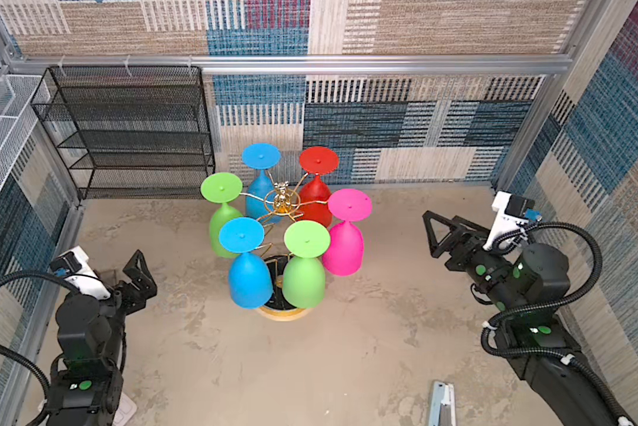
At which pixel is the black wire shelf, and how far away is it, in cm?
(121, 132), 111.3 cm
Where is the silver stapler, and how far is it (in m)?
(442, 402), 0.838 m
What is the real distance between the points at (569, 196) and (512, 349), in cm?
57.5
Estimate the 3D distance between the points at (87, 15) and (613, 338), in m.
1.217
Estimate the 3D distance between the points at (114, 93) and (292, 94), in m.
0.413
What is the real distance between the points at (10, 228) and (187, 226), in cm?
39.4
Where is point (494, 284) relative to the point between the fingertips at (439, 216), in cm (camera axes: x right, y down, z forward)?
4.3, 10.5, -10.2
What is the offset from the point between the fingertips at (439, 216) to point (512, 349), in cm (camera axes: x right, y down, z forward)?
3.4, 18.5, -17.0
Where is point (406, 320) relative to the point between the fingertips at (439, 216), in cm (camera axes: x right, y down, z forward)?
0.6, 22.1, 20.7
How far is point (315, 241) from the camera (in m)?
0.730
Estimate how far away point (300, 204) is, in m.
0.799
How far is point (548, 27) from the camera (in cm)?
92.8
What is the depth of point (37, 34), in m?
0.910
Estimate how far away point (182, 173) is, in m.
1.214
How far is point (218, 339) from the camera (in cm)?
95.6
